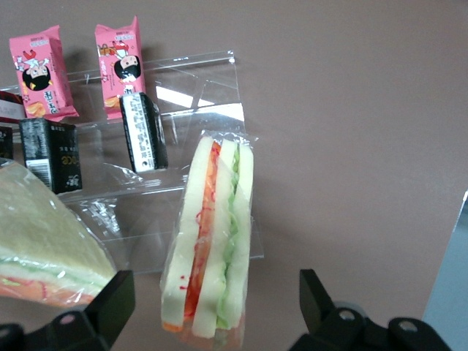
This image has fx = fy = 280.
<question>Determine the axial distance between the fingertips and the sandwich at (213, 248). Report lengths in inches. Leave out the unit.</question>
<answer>1.0</answer>
